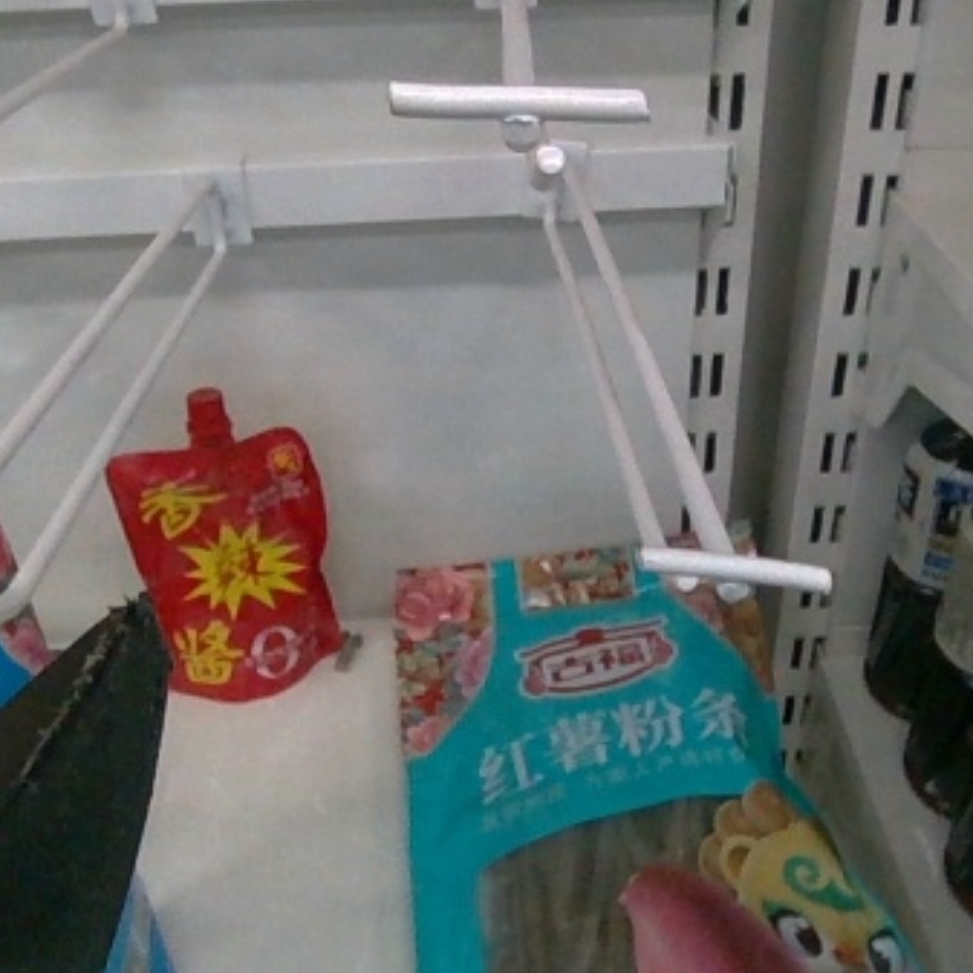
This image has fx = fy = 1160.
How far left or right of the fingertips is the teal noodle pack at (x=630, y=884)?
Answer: 34 mm right
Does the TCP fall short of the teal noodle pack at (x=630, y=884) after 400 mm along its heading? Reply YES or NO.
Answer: NO
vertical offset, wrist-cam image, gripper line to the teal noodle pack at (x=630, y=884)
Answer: 327 mm down
